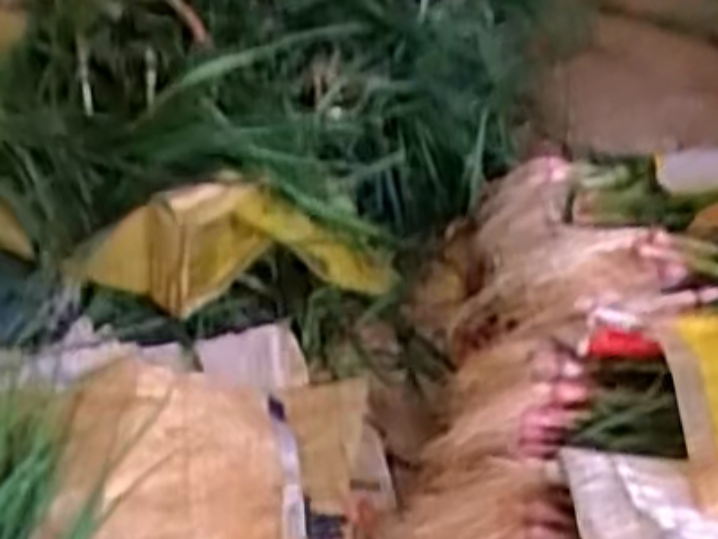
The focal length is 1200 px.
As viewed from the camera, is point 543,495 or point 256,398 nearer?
point 543,495

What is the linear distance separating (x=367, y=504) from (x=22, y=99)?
2.954 ft

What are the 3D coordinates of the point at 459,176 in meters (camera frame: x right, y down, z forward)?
(0.130, -0.121, 1.555)

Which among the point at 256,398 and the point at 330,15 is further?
the point at 330,15

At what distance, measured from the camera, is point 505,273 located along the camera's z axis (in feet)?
3.63

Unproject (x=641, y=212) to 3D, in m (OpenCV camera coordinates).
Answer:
(0.281, -0.057, 1.190)

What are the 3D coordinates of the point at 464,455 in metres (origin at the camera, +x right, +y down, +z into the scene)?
(0.082, 0.145, 0.933)

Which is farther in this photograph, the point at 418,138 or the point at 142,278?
the point at 418,138

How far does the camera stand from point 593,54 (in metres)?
1.74

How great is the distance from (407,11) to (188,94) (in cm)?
38.0

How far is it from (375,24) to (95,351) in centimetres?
68.3

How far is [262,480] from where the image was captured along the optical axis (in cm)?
97.1

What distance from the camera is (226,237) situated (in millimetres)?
1312

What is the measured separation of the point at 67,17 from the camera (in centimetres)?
157.2

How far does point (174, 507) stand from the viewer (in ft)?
3.01

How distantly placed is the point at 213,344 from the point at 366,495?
0.26 meters

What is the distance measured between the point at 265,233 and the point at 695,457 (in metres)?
0.63

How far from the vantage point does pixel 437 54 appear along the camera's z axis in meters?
1.51

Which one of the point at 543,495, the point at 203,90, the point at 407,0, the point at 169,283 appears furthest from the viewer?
the point at 407,0

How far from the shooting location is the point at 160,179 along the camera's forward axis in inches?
55.23

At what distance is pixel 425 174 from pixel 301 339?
15.44 inches

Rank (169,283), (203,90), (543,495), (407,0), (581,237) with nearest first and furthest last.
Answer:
(543,495)
(581,237)
(169,283)
(203,90)
(407,0)

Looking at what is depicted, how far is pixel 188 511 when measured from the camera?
36.22 inches
